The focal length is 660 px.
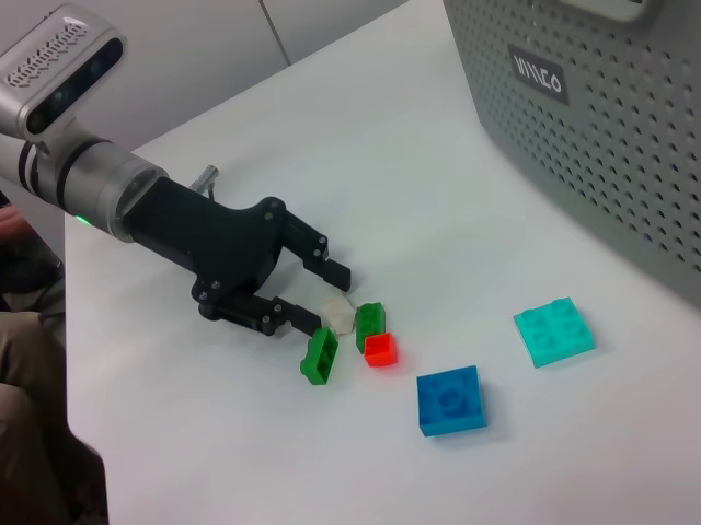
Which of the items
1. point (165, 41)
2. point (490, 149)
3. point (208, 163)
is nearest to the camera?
point (490, 149)

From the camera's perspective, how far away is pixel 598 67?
0.29 meters

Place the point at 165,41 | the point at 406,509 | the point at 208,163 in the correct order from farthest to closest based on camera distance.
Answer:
the point at 165,41 > the point at 208,163 > the point at 406,509

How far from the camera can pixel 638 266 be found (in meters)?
0.36

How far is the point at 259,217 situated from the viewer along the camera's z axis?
1.352ft

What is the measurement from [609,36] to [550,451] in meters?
0.18

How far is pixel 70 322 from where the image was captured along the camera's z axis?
0.54 m

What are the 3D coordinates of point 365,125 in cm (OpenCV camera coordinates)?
(0.7, -12.8, 60.8)

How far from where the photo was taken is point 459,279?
414mm

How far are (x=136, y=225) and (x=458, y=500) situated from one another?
246 mm

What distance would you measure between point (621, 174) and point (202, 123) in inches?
21.42

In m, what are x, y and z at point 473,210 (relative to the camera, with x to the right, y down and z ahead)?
(0.081, -0.038, 0.460)

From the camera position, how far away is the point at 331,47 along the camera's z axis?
30.70 inches

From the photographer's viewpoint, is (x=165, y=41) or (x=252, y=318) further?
(x=165, y=41)

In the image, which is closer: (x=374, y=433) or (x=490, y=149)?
(x=374, y=433)

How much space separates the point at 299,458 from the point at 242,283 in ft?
0.35

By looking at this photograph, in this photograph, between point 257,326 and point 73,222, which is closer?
point 257,326

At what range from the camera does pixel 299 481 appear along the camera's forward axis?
347mm

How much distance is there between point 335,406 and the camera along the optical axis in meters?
0.38

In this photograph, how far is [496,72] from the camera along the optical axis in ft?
1.36

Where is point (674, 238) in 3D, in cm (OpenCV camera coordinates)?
(14.6, -1.2, 30.8)

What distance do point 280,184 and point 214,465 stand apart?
11.03 inches
